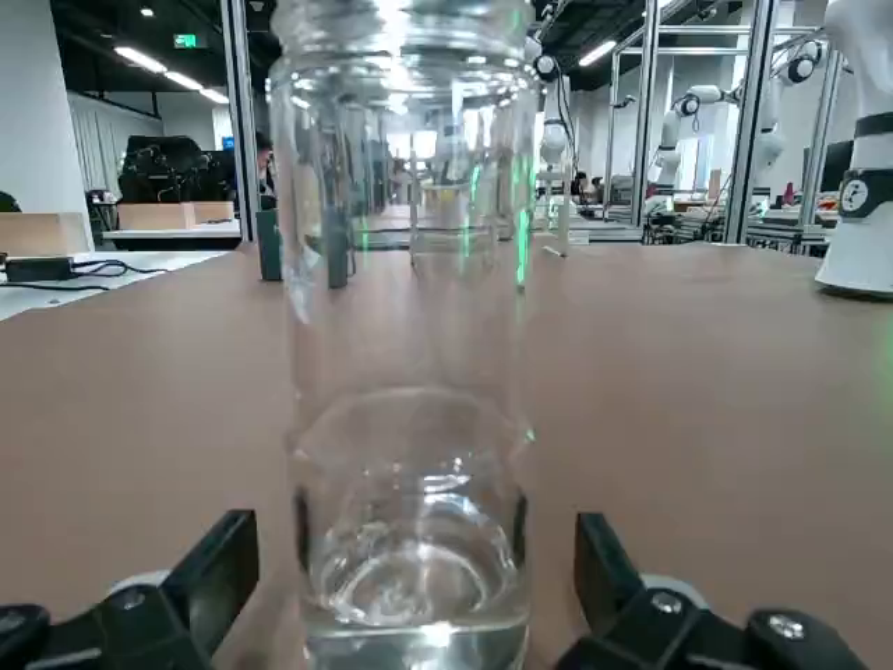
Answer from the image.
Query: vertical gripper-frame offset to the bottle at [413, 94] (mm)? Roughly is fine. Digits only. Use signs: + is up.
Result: 103
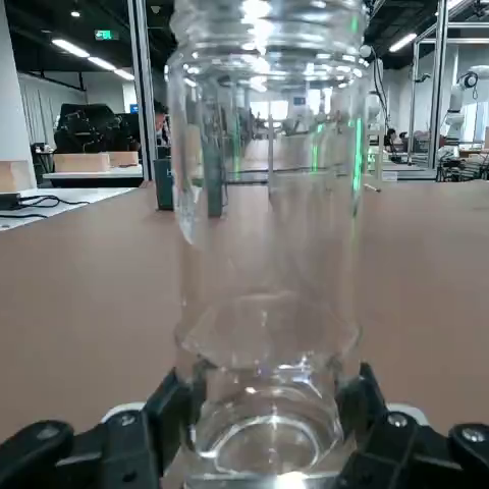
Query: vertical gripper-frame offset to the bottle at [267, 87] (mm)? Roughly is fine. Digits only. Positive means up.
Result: 100
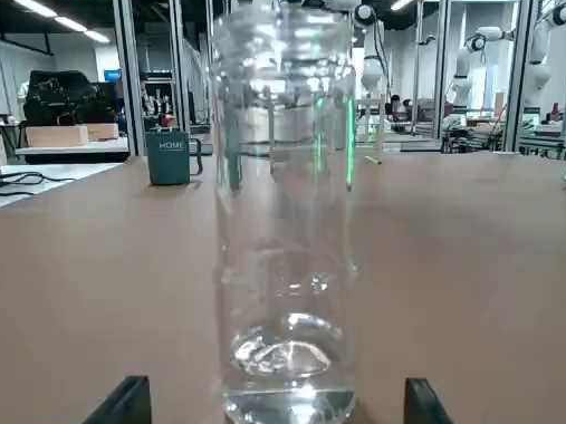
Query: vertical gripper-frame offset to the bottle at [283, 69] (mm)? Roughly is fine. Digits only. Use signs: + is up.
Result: 109
